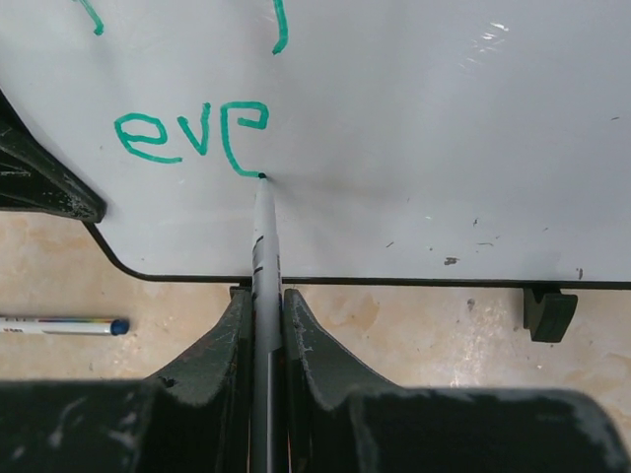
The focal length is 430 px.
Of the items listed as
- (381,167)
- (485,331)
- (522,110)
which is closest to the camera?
(522,110)

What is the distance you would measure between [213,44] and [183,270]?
134mm

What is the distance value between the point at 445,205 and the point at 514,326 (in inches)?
3.67

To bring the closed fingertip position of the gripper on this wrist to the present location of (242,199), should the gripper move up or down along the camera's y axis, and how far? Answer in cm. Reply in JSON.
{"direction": "up", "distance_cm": 3.8}

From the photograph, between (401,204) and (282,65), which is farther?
(401,204)

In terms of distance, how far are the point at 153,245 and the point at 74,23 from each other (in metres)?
0.116

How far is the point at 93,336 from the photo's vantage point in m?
0.272

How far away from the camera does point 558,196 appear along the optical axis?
17.6 centimetres

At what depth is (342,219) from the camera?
0.197 m

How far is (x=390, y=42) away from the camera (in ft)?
0.445

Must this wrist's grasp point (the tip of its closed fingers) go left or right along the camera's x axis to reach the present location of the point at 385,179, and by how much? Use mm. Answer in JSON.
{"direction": "right", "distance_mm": 44}

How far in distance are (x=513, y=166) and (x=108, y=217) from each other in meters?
0.185

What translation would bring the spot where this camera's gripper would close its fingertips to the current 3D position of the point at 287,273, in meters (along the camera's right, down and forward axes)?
(0.000, -0.002, 0.083)

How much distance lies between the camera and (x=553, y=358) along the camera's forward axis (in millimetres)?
230

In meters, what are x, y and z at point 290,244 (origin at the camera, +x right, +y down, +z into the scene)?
(-0.013, 0.004, 0.214)

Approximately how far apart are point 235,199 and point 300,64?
7.2 centimetres

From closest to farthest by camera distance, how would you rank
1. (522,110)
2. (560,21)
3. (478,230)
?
(560,21) → (522,110) → (478,230)

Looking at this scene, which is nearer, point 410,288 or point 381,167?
point 381,167

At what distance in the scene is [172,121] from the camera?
16.4 cm

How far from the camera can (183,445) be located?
33 millimetres

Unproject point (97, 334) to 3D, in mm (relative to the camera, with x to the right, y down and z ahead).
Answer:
(-142, 64, 265)

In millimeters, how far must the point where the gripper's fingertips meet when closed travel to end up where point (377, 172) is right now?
67

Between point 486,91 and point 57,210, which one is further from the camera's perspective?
point 57,210

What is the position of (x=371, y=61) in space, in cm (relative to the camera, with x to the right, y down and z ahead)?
(1.8, -5.7, 14.1)

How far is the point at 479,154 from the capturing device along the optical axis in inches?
6.48

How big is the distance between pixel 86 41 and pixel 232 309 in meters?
0.108

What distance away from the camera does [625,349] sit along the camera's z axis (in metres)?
0.225
